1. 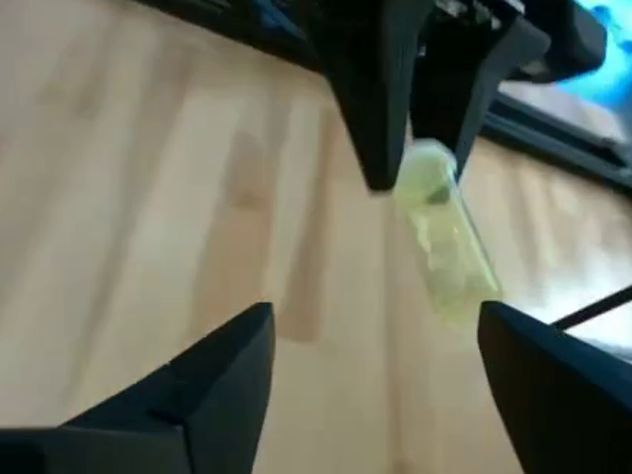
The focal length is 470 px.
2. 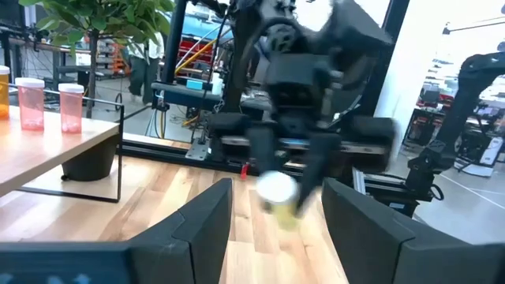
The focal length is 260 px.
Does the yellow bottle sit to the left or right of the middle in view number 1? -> right
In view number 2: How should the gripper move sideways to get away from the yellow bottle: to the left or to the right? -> right
